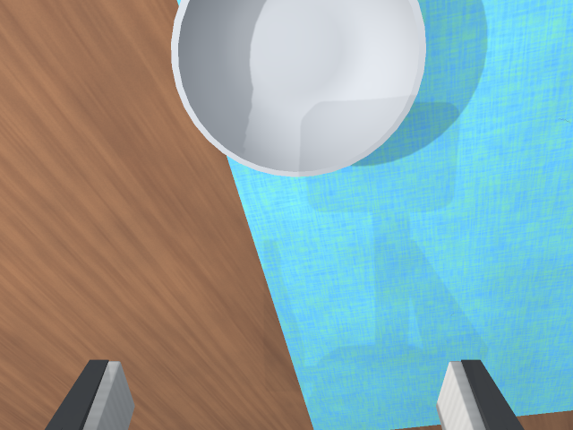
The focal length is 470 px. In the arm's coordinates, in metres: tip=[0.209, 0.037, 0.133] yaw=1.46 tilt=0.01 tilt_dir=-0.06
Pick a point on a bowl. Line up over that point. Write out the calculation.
Bowl: at (298, 77)
Spot straight below the gripper: (287, 73)
Offset right in the image ≈ 0.006 m
Offset up in the image ≈ -0.001 m
Image right, in the arm's axes = (cos(yaw), sin(yaw)) = (cos(1.46), sin(1.46)) = (0.111, 0.994)
Image up, in the arm's axes = (-sin(yaw), cos(yaw)) = (-0.994, 0.111)
Move = offset right × image right + offset up × image up = 0.006 × (0.111, 0.994) + (-0.001) × (-0.994, 0.111) = (0.002, 0.006) m
Target = tip + move = (0.209, 0.037) + (0.002, 0.006) = (0.211, 0.043) m
Distance to move = √(0.002² + 0.006²) = 0.006 m
Lined up to begin with (within 0.02 m)? 0.006 < 0.02, so yes
